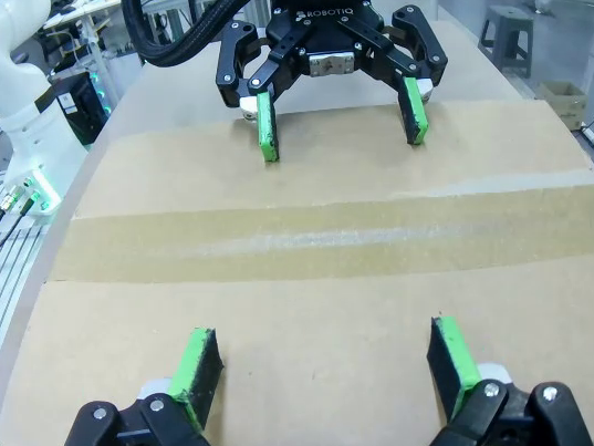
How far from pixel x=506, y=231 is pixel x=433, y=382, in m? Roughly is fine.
0.08 m

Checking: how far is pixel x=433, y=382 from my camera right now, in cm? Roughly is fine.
13 cm

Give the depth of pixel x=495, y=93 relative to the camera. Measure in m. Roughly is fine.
0.47 m

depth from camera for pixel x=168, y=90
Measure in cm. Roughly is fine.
58 cm

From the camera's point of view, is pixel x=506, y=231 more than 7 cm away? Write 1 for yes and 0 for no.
1

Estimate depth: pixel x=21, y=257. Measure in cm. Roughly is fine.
57 cm

